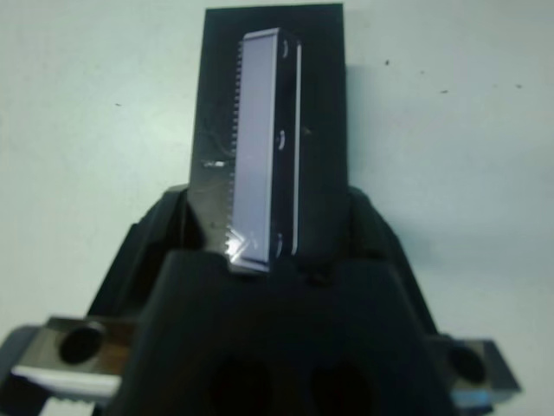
The spot at 61,92 or the spot at 477,289: which one is farther away from the camera? spot at 61,92
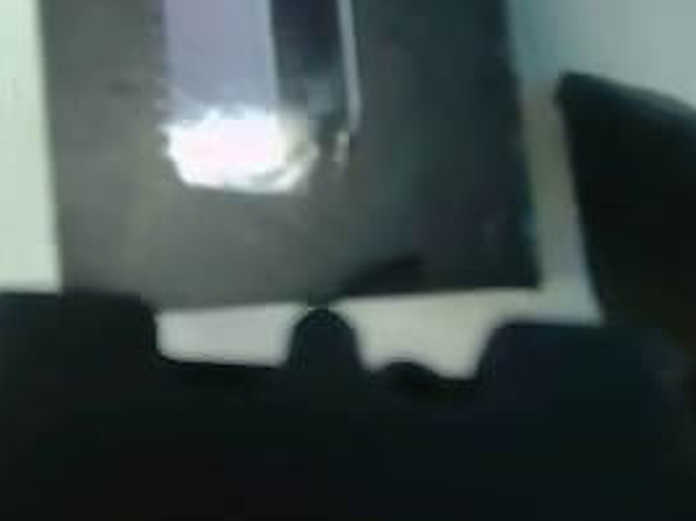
The spot at 24,56 or the spot at 405,183: which one is farther away from the camera? spot at 24,56
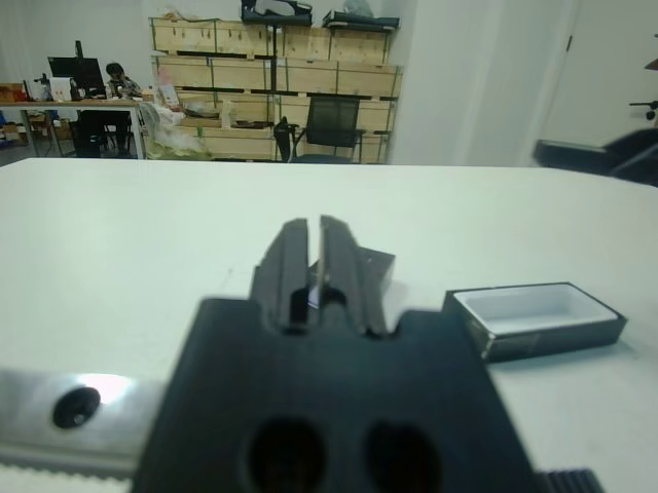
The spot at 504,30 or the spot at 517,387: which one is farther away from the camera? spot at 504,30
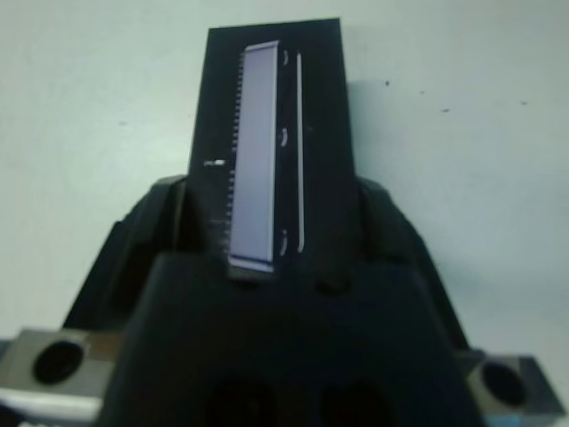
The spot at 124,183 or the spot at 388,227: which one is farther away from the camera? spot at 124,183
